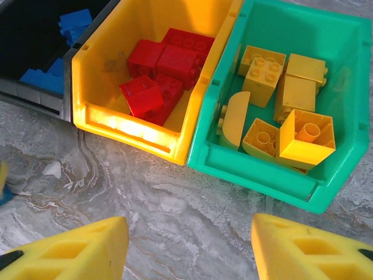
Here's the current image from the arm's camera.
At what distance from the camera does the orange-yellow bin at [105, 116] appear?
1) 131 mm
2) 215 mm
3) 354 mm
2)
Can you tell how far the black bin at [35, 35] is from the camera?
1) 190 mm
2) 402 mm
3) 277 mm
4) 131 mm
3)
How far am I from the green bin at [262, 169], measured at the fingertips?
1) 52 mm
2) 24 mm
3) 112 mm
3)
In the end effector's frame, what is the left/right and up/down move toward the orange-yellow bin at [105, 116]?
1) right by 78 mm, then up by 0 mm
2) left by 78 mm, then up by 0 mm
2)
in the cam frame, jaws up or down toward the black bin at [35, 35]
1) down
2) up
2)
